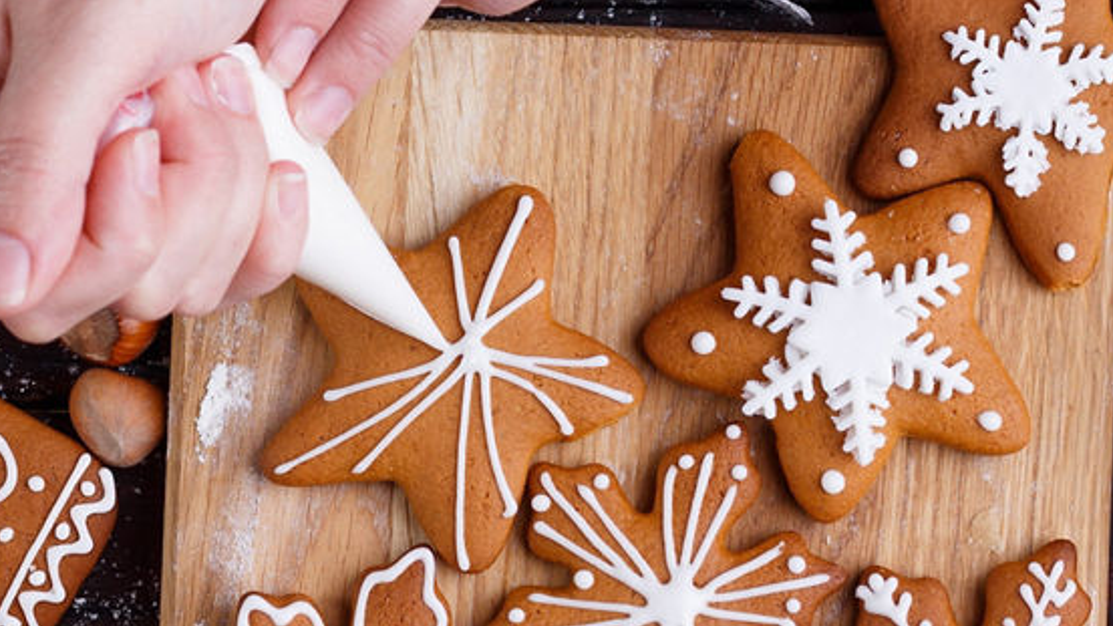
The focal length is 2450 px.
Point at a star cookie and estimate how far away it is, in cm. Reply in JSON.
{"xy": [457, 383], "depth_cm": 48.6}
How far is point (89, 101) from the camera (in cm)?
37.1
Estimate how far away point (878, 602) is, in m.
0.489
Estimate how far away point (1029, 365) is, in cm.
49.6
